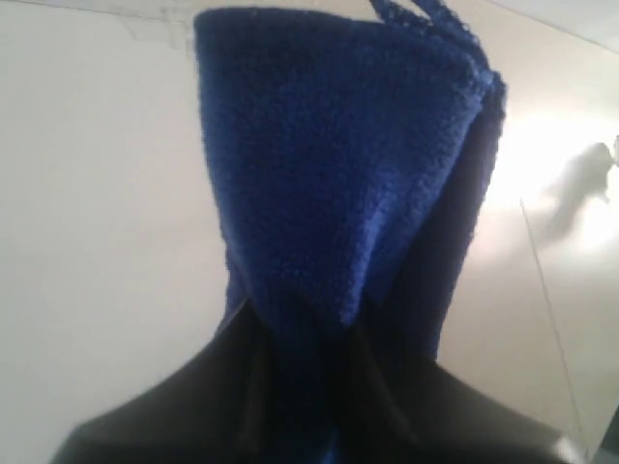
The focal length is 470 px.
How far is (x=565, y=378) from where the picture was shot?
64.7cm

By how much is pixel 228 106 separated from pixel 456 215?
0.06 meters

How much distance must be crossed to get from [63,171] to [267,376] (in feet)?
0.74

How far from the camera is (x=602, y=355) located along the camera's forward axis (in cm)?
76.0

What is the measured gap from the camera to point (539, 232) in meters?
0.69

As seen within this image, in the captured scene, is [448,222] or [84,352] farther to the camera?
[84,352]

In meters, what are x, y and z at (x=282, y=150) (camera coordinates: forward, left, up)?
(0.097, 0.005, 0.012)

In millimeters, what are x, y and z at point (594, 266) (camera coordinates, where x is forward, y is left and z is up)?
(818, -487, -95)

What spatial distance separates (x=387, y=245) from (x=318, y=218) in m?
0.02

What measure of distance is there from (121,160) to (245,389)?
0.806 ft

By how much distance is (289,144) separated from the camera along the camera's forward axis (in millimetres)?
97

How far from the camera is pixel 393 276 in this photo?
0.12m

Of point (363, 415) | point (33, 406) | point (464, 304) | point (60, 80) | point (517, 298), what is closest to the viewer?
point (363, 415)

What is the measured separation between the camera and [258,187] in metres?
0.10

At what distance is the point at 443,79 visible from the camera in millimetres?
102

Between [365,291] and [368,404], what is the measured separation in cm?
4.2

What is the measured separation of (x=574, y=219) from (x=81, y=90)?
775mm

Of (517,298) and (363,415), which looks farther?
(517,298)

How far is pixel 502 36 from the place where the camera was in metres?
0.74

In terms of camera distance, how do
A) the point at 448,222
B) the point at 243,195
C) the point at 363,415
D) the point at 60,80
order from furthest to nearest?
1. the point at 60,80
2. the point at 448,222
3. the point at 243,195
4. the point at 363,415

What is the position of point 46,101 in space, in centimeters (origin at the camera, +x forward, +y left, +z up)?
(26.3, 14.3, 6.0)

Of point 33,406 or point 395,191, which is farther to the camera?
point 33,406

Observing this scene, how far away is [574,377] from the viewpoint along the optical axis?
668 millimetres
